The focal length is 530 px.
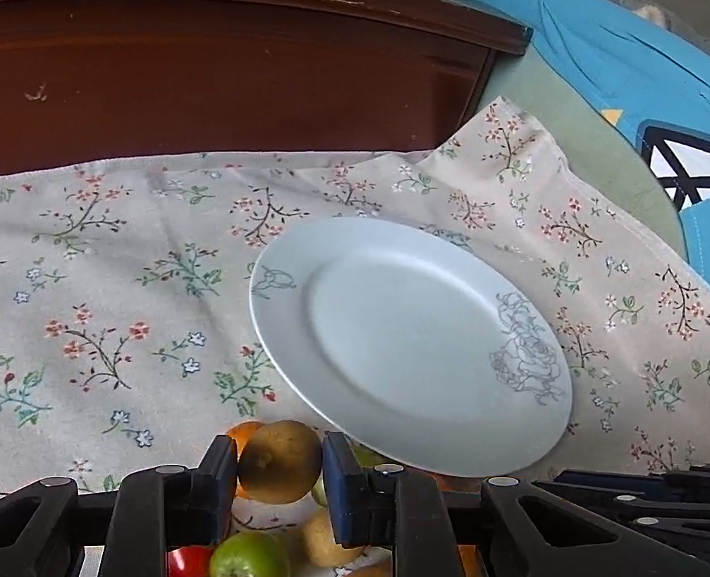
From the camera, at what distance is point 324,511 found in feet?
0.643

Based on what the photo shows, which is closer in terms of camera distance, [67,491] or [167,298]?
[67,491]

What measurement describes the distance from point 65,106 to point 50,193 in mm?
59

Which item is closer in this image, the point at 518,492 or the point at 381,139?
the point at 518,492

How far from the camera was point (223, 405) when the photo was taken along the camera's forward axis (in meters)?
0.239

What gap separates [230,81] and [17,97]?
147 mm

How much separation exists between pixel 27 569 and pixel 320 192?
373 mm

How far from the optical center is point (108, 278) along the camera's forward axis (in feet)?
0.890

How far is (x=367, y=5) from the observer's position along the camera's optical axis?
0.336 metres

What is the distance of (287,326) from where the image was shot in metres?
0.270

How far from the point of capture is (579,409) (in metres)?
0.311

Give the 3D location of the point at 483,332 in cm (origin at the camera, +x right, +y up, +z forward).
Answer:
(8.4, -2.8, 33.7)

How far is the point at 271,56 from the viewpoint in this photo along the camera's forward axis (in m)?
0.346

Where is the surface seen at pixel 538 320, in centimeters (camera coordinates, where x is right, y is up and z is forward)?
(12.8, -2.1, 35.1)

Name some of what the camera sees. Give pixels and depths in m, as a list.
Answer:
- blue cushion (706,130): 0.309 m
- floral cloth (0,326): 0.226 m
- white plate (424,284): 0.354 m
- brown kiwi (280,462): 0.146 m
- brown wooden cabinet (211,80): 0.337 m

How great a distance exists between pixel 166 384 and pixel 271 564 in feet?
0.353

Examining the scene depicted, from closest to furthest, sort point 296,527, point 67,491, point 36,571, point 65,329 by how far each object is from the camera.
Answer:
point 36,571
point 67,491
point 296,527
point 65,329

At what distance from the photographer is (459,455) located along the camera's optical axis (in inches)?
9.48
